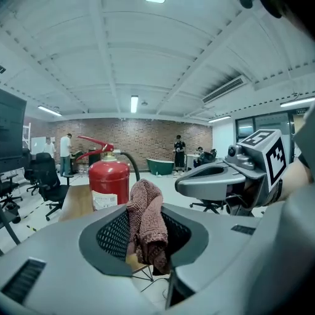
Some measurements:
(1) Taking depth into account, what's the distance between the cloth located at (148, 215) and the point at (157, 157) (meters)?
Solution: I'd say 4.161 m.
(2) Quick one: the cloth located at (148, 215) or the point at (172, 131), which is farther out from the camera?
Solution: The point at (172, 131) is deeper.
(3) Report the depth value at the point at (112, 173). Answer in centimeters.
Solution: Approximately 21.5 cm.
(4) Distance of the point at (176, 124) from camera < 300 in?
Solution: yes
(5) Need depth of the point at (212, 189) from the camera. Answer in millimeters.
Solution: I'd say 116 mm.
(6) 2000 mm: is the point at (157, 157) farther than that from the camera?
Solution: yes
